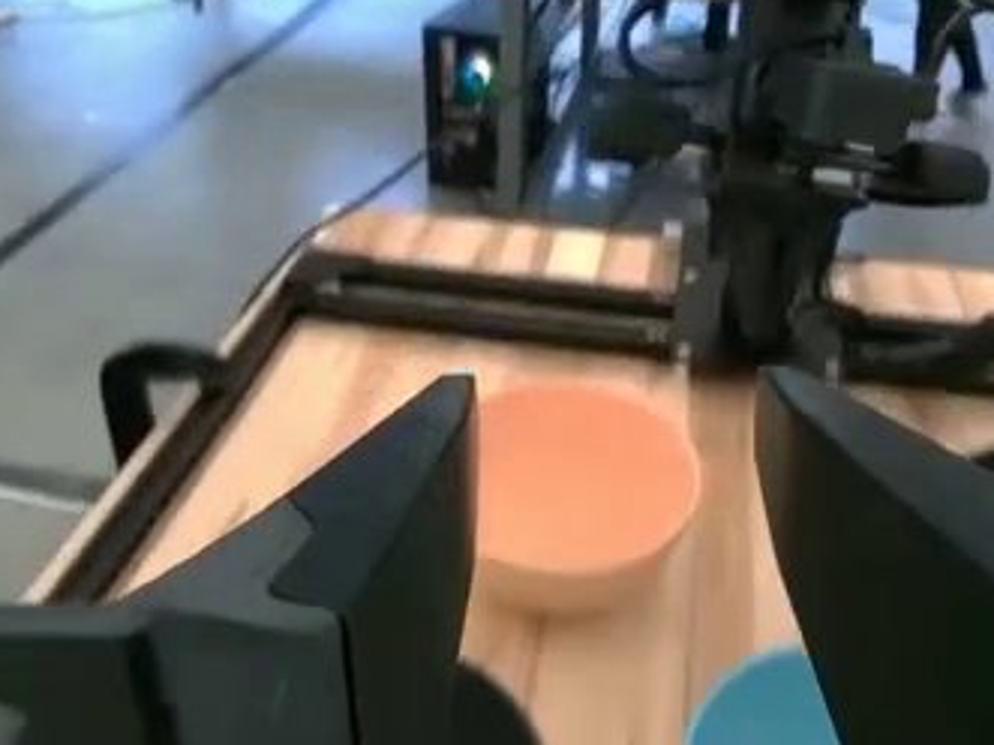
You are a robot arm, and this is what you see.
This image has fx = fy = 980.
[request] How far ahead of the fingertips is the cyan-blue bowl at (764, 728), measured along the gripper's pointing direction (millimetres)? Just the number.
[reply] 237
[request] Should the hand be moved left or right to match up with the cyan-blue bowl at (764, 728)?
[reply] right
